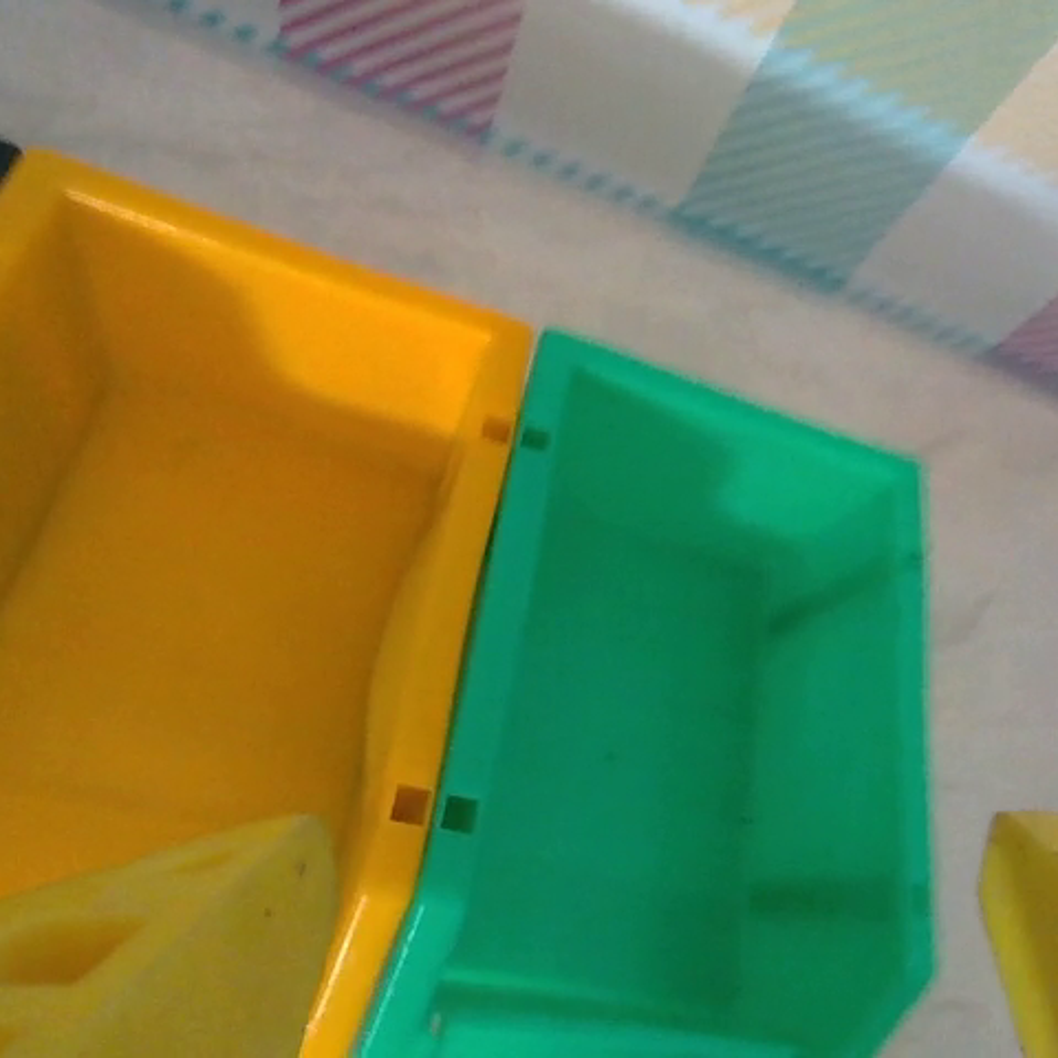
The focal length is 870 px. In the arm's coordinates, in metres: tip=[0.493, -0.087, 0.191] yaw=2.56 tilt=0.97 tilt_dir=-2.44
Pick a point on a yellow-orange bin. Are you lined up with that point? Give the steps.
Yellow-orange bin: at (232, 439)
Going straight down, the gripper lands at: (477, 903)
Error right in the image ~ -0.070 m
Error up in the image ~ 0.131 m
Image right, in the arm's axes = (cos(yaw), sin(yaw)) = (cos(2.56), sin(2.56)) = (-0.836, 0.549)
Image up, in the arm's axes = (-sin(yaw), cos(yaw)) = (-0.549, -0.836)
Move = error right * image right + error up * image up = -0.070 * (-0.836, 0.549) + 0.131 * (-0.549, -0.836) = (-0.013, -0.148) m
New position = tip + move = (0.493, -0.087) + (-0.013, -0.148) = (0.480, -0.235) m
Length of the move = sqrt((-0.013)**2 + (-0.148)**2) = 0.149 m
Lined up (within 0.02 m)? 0.149 >= 0.02, so no
